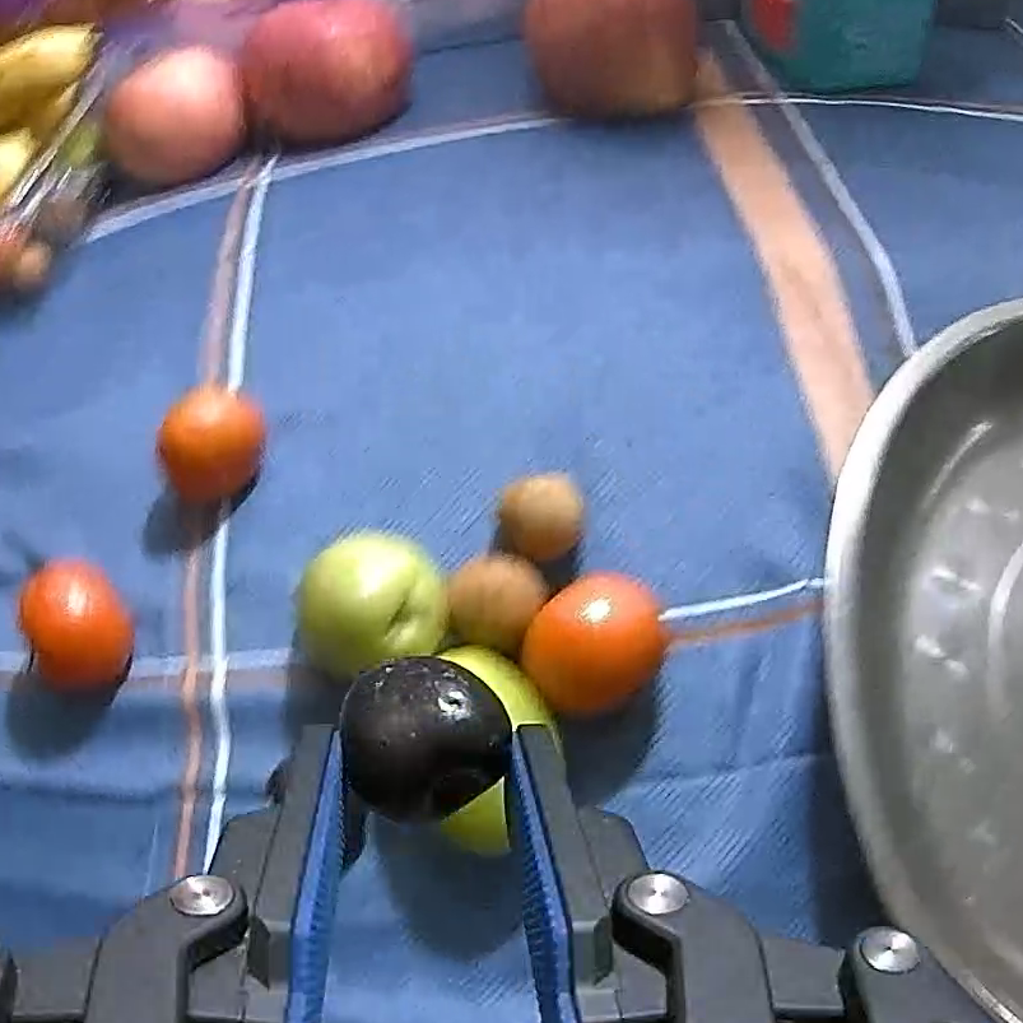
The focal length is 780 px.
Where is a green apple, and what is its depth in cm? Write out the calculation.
Location: (373, 600)
Endpoints: (297, 621), (443, 578)
Apparent size = √((443 - 297)² + (621 - 578)²) = 152 px
Physical size ≈ 4.0 cm
Depth = focal length × physical size / apparent size = 780 × 4.0 / 152 = 20.5 cm
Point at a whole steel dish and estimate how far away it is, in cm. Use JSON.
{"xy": [1010, 636], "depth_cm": 18.2}
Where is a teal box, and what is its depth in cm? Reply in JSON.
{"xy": [841, 3], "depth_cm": 23.9}
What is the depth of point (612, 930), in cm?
7.5
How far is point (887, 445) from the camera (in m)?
0.18
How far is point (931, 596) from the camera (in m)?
0.19
